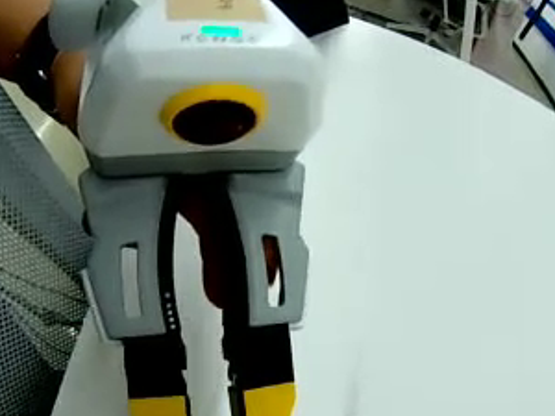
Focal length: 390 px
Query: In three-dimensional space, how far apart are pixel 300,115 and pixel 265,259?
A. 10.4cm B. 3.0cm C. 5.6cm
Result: C. 5.6cm
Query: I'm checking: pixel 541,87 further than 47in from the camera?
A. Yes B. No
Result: A. Yes
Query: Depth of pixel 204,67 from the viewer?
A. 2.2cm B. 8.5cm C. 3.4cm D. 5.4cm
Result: B. 8.5cm
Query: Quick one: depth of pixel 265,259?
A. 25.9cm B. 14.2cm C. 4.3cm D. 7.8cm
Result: B. 14.2cm
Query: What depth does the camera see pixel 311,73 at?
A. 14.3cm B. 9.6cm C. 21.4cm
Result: B. 9.6cm
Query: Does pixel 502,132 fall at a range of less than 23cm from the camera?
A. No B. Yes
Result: A. No
